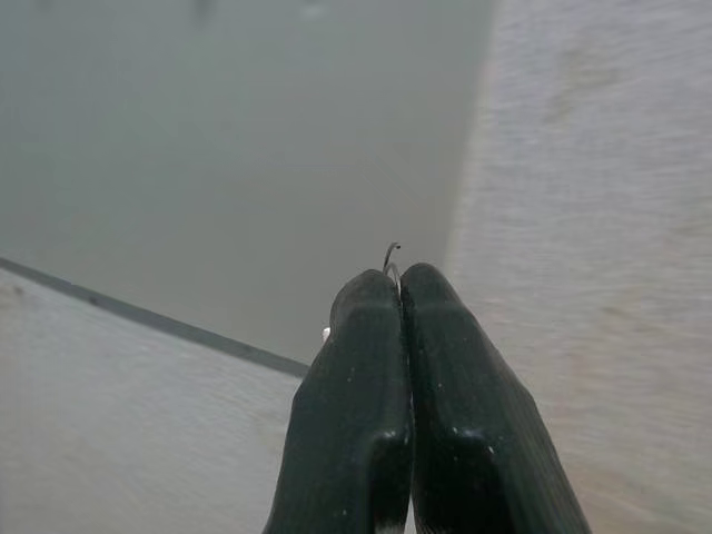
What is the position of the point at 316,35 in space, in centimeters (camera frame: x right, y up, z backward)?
(-1.0, 6.0, -12.0)

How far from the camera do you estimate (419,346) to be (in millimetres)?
69

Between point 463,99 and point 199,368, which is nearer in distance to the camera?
point 463,99

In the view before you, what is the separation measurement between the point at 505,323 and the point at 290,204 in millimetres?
75

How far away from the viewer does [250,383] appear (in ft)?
0.62

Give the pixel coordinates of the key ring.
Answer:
(387,257)

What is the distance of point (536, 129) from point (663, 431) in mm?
92

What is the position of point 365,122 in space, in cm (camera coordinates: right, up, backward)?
(0.3, 3.8, -12.4)

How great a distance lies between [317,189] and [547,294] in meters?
0.07

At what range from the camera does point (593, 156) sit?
109 millimetres

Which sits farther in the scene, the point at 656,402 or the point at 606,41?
the point at 656,402

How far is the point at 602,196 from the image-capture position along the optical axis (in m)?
0.11

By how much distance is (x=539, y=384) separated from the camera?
0.451 ft

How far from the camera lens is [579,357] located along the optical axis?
0.13 metres

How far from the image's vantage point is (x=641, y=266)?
0.11 metres

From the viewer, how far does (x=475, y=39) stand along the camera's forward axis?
108 mm

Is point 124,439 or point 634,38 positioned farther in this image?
point 124,439
